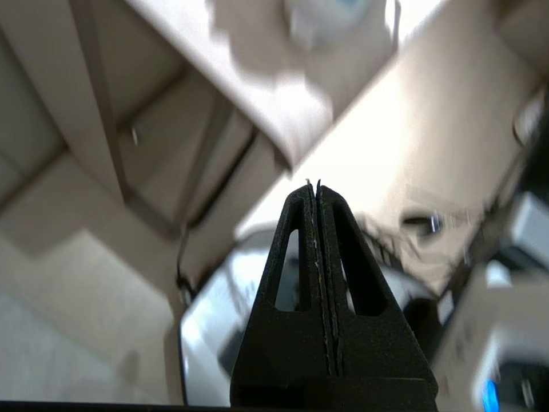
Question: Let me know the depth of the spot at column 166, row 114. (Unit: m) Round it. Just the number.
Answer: 0.96

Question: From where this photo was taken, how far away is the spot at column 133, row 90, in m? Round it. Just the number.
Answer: 0.82

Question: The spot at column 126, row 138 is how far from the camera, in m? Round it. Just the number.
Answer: 0.92

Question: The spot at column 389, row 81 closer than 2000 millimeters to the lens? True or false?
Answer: True

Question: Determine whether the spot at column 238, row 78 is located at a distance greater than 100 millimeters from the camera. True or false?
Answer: True

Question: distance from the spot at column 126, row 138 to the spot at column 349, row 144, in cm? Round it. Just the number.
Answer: 64

